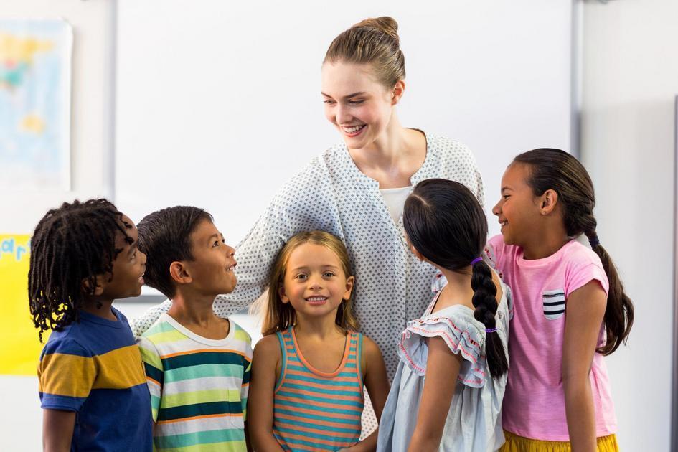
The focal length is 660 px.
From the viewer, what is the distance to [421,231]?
1279 mm

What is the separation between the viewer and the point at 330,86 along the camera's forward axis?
148 centimetres

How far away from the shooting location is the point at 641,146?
7.73ft

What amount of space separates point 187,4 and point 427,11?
34.4 inches

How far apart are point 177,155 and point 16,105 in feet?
2.13

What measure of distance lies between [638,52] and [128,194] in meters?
1.91

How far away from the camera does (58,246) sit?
43.9 inches

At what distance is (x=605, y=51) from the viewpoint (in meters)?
2.37

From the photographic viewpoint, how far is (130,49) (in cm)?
244

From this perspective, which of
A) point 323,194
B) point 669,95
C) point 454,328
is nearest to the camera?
point 454,328

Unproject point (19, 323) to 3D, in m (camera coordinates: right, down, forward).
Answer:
(-1.19, 0.36, 2.47)

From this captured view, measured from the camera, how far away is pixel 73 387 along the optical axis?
1.05m

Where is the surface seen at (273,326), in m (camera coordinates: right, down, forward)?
(-0.15, 0.23, 1.50)

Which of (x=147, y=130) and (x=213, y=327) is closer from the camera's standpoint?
(x=213, y=327)

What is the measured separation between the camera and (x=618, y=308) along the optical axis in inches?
53.9

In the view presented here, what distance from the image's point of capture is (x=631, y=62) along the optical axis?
237 centimetres

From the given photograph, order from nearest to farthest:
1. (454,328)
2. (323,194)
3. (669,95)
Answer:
(454,328)
(323,194)
(669,95)

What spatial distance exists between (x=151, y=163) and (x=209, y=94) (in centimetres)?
33

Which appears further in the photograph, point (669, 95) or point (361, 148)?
point (669, 95)

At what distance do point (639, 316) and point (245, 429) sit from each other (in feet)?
5.31

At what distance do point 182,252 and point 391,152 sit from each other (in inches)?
21.6

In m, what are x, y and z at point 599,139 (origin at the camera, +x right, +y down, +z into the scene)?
(0.94, -0.31, 2.38)

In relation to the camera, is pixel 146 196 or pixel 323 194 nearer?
pixel 323 194
